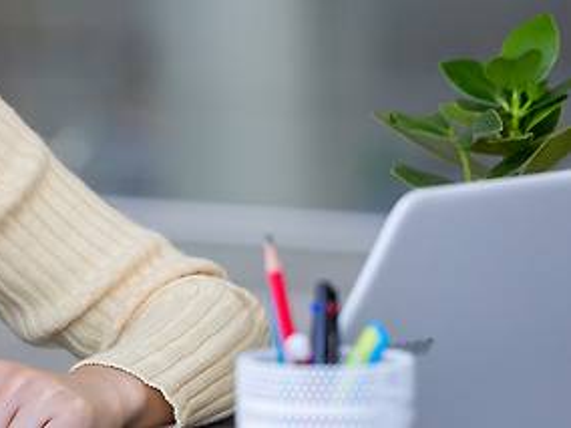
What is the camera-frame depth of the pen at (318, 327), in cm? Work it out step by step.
Opposite edges: (319, 281), (317, 363)
Physical size across the view ≈ 4.4 cm
Size in the image = √((319 - 317)² + (363 - 281)²) = 82 px
Focal length ≈ 3690 px
Depth = focal length × physical size / size in the image = 3690 × 4.4 / 82 = 198.0 cm
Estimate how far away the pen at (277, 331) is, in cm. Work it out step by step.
Opposite edges: (273, 303), (277, 359)
Physical size across the view ≈ 3.0 cm
Size in the image = √((277 - 273)² + (359 - 303)²) = 56 px
Depth = focal length × physical size / size in the image = 3690 × 3.0 / 56 = 197.7 cm
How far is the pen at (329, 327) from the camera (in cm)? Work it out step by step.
Opposite edges: (325, 279), (334, 364)
Physical size across the view ≈ 4.5 cm
Size in the image = √((334 - 325)² + (364 - 279)²) = 85 px
Depth = focal length × physical size / size in the image = 3690 × 4.5 / 85 = 195.4 cm
